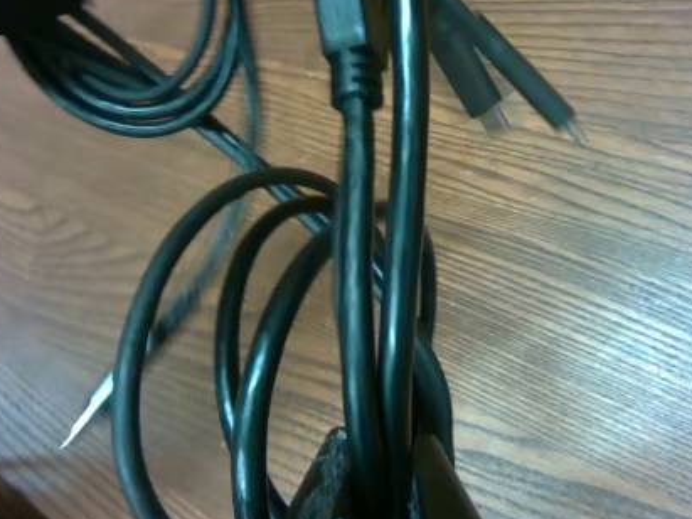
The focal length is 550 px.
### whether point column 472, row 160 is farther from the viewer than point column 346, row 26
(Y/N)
Y.

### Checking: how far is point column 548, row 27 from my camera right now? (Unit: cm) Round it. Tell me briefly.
The depth of point column 548, row 27 is 31 centimeters.

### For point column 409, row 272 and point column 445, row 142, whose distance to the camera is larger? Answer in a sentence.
Ranking point column 409, row 272 and point column 445, row 142 by depth, the farther comes out as point column 445, row 142.

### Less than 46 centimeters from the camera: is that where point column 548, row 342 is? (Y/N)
Y.

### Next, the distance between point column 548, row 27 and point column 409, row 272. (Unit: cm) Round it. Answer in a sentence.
The distance of point column 548, row 27 from point column 409, row 272 is about 29 centimeters.

